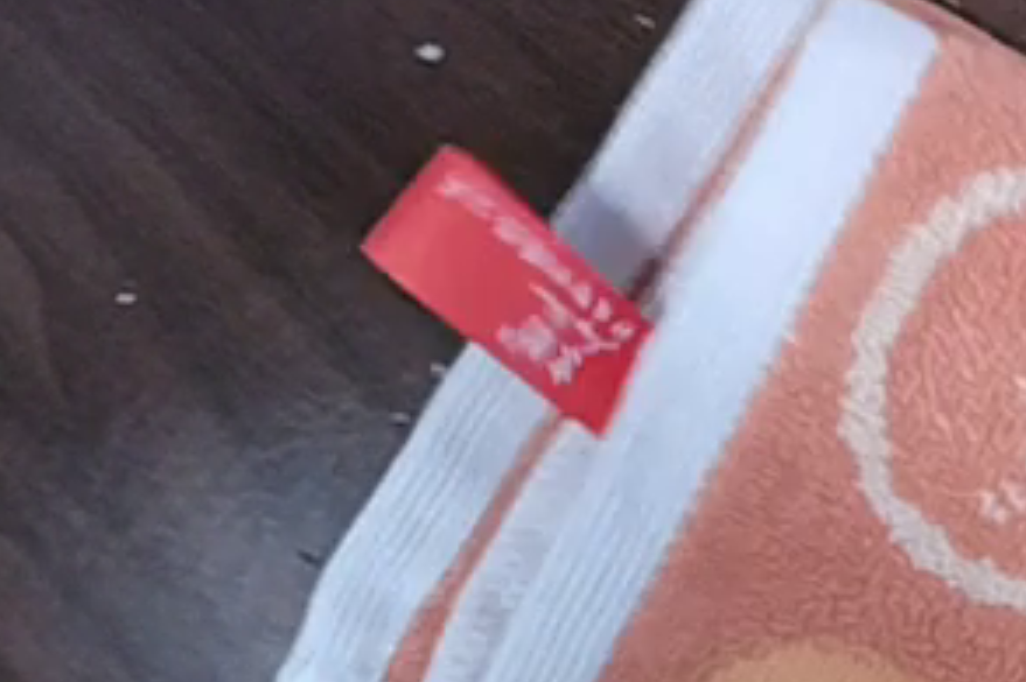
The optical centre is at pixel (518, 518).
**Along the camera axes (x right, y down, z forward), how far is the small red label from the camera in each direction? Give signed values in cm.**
(-0.5, -2.9, 12.4)

